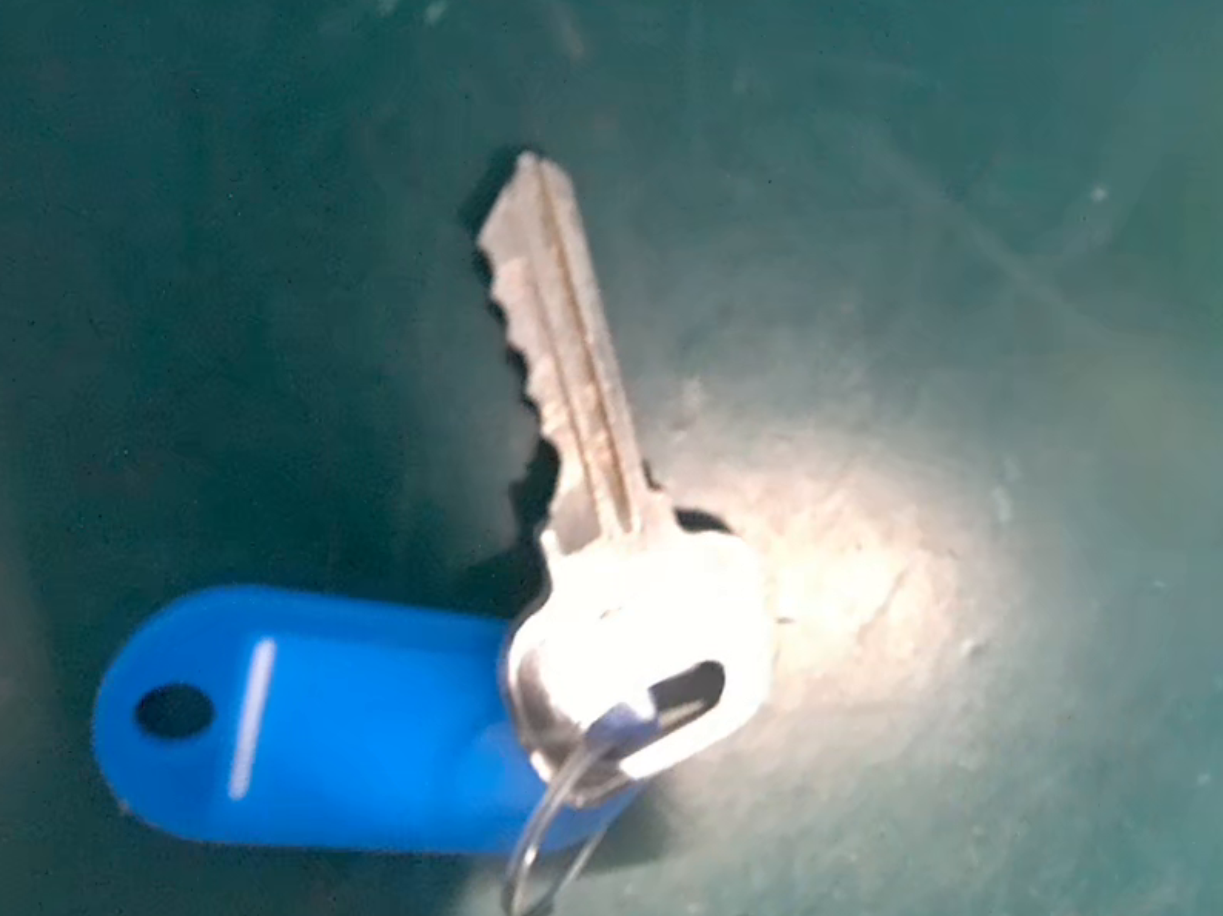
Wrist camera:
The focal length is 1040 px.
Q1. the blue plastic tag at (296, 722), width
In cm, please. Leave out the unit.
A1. 2.1

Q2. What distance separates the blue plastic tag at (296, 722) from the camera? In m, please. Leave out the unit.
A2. 0.084

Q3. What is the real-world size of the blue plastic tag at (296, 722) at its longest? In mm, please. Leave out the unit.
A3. 33

